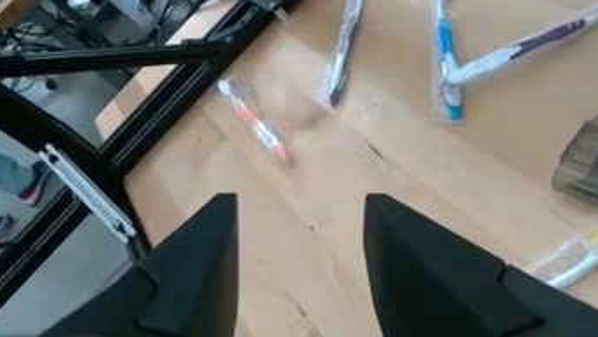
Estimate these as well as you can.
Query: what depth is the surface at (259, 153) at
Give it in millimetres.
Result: 597 millimetres from the camera.
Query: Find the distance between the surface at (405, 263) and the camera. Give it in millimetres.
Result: It's 88 millimetres away.
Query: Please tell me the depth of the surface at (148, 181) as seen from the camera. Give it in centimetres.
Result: 68.9 centimetres or so.
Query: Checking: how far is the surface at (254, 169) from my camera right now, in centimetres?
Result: 58.7 centimetres or so.
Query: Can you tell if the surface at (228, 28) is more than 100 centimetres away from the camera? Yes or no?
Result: no
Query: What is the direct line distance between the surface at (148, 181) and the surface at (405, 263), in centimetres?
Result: That's roughly 63.5 centimetres.
